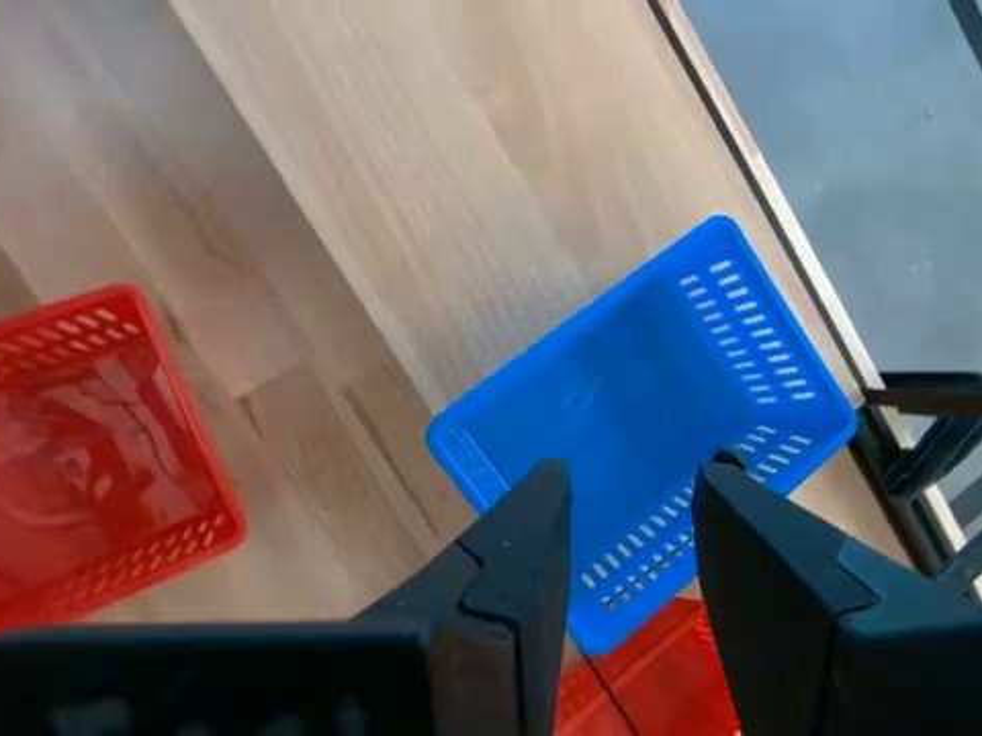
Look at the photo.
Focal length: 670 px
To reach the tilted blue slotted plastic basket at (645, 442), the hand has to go right.
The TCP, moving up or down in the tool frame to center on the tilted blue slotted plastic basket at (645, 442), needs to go 9 centimetres down.
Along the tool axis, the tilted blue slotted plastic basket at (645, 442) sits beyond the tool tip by 20 centimetres.
